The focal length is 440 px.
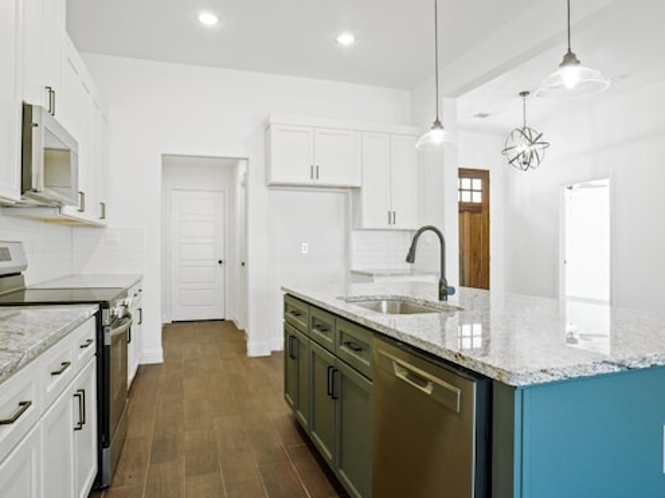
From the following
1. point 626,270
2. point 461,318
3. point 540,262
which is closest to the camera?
point 461,318

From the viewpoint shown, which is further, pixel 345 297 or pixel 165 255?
pixel 165 255

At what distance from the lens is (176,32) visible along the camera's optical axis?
3.93 m

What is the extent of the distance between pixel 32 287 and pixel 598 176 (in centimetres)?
615

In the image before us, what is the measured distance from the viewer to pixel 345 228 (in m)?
5.22

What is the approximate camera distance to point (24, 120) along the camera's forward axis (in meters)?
1.93

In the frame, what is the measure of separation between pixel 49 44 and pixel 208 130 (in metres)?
2.35

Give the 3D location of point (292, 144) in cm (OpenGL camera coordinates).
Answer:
(-41, 107, -457)

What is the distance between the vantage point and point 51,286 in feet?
9.17

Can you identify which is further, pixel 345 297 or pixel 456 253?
pixel 456 253

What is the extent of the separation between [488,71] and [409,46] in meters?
0.78

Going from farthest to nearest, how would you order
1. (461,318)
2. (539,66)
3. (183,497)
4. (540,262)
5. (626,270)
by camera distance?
(540,262)
(626,270)
(539,66)
(183,497)
(461,318)

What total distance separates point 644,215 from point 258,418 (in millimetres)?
4877

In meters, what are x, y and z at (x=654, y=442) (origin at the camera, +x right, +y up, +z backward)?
(0.82, -0.49, -1.11)

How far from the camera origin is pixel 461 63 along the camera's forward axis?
4.40 meters

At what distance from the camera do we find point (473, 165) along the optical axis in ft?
23.4

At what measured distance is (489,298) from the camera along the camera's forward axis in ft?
7.28

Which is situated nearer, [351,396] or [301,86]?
[351,396]

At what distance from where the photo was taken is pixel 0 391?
1.03 m

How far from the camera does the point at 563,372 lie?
96cm

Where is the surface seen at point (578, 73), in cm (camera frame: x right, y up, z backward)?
(112, 80, -203)

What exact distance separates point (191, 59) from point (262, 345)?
118 inches

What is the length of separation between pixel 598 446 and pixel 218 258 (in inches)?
266
